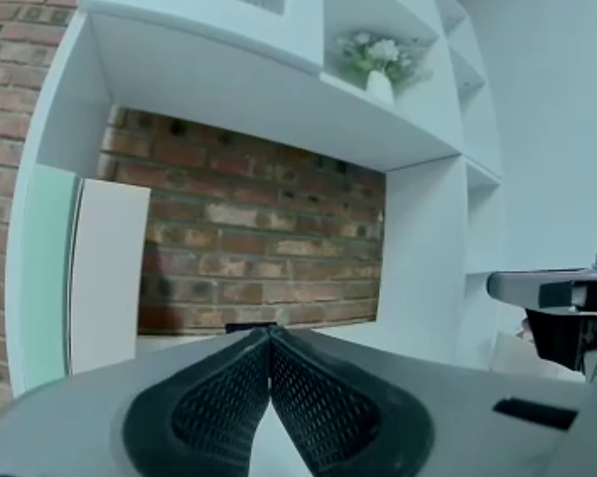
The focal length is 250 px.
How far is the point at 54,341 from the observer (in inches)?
6.00

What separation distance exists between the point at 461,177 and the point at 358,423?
600 mm

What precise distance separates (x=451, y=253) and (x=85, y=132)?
0.708 metres

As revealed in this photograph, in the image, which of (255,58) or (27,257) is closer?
(27,257)

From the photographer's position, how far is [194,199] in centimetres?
50.9

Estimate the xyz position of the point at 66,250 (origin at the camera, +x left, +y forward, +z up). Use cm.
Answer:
(18.6, 15.8, -1.6)

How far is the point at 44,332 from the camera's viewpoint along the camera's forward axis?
14.6 cm

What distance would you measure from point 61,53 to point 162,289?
45.0 centimetres

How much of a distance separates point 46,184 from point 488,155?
38.16 inches

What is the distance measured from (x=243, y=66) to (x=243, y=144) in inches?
11.45

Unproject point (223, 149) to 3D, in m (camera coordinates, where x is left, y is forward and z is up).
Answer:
(0.167, 0.534, 0.202)

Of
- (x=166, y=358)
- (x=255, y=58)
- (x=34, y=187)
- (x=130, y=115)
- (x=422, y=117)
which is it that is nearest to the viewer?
(x=166, y=358)

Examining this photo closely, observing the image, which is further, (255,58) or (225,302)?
(225,302)

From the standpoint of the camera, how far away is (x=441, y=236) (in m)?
0.560

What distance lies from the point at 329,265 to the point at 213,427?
64.6cm

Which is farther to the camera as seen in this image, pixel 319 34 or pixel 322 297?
pixel 322 297

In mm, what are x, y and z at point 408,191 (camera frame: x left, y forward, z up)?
(-286, 636, 116)

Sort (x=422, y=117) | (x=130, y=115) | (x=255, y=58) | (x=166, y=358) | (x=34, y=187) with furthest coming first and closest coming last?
(x=422, y=117) > (x=130, y=115) > (x=255, y=58) > (x=34, y=187) > (x=166, y=358)

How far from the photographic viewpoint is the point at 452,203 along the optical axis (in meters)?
0.538

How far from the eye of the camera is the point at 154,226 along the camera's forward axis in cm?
46.9

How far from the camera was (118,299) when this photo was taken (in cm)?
18.4

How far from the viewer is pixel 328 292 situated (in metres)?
0.705

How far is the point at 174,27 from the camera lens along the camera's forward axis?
198 millimetres
